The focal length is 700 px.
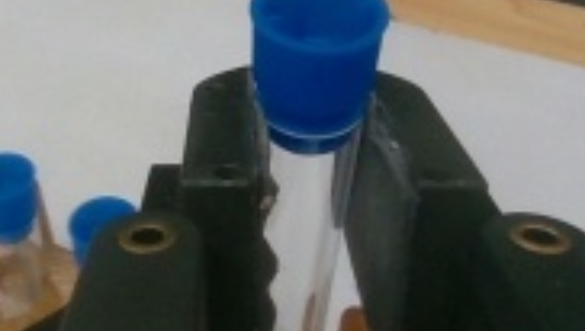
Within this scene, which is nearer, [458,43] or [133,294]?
[133,294]

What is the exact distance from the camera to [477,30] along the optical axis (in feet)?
1.49

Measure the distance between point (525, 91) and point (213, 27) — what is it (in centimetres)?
18.2

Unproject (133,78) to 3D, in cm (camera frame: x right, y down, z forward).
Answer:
(-9.0, -4.9, 38.4)

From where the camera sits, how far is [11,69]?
0.39 m

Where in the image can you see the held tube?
(313, 191)

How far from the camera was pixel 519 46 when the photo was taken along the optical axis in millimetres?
440

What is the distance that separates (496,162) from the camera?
1.137 ft

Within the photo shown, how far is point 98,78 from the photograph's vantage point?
384 mm

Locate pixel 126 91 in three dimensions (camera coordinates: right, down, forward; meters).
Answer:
(-0.091, -0.041, 0.377)

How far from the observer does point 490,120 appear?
367mm

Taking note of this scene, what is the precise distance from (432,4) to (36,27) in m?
0.26

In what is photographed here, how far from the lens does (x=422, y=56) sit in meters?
0.40

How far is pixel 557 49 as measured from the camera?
0.44 metres

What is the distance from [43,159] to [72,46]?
0.306 feet
